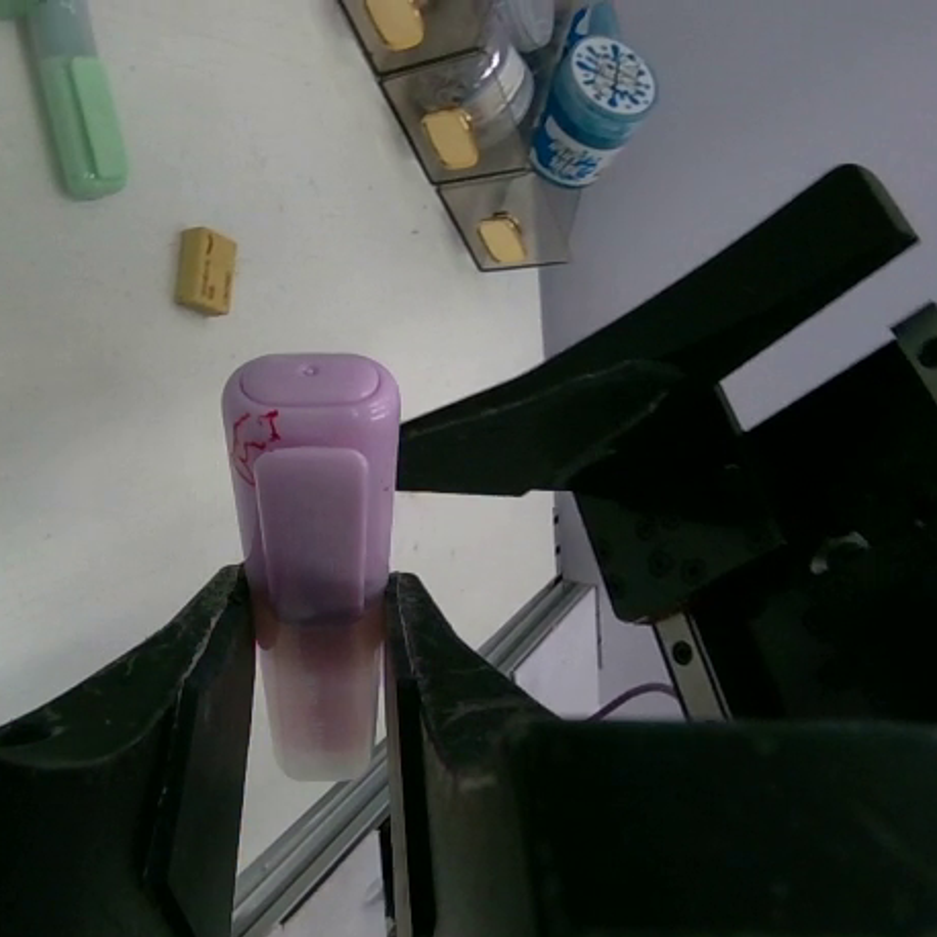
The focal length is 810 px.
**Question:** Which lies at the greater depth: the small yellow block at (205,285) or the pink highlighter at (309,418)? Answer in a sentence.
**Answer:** Of the small yellow block at (205,285) and the pink highlighter at (309,418), the one farther from the camera is the small yellow block.

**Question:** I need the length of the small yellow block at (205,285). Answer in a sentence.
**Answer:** Measured along its longest side, the small yellow block at (205,285) is about 3 cm.

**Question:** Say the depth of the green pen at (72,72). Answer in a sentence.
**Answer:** Relative to the camera, the green pen at (72,72) sits at a depth of 28 cm.

